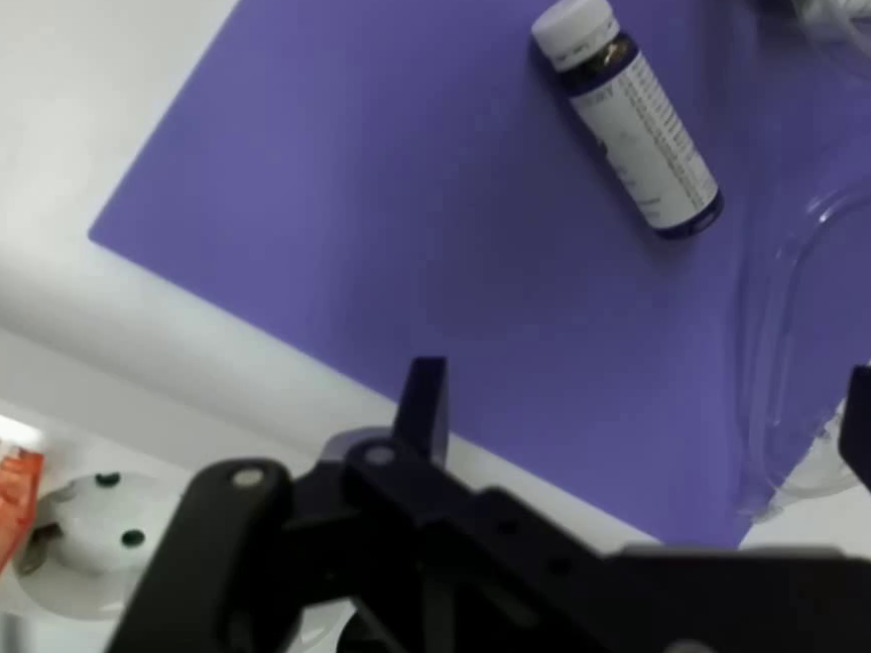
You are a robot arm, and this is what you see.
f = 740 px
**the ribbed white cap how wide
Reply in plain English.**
Looks like 0.9 in.

